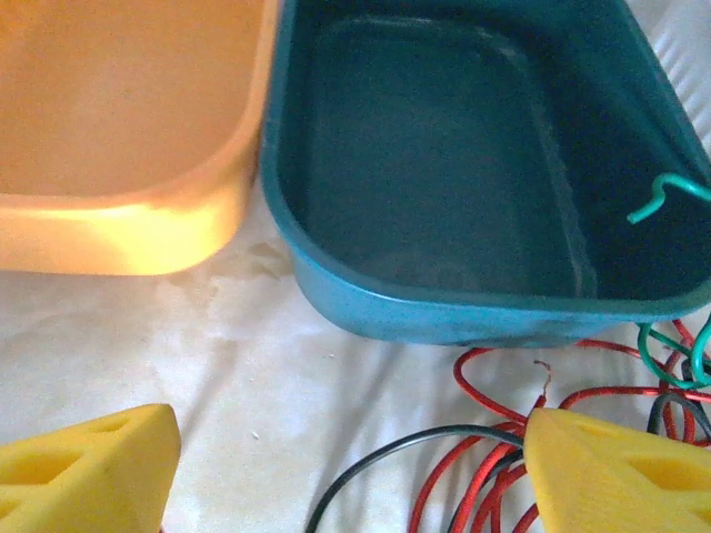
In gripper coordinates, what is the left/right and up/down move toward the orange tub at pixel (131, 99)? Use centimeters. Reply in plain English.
The gripper should go 11.7 cm left and 5.3 cm up.

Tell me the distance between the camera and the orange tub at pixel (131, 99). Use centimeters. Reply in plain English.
23.0 cm or so.

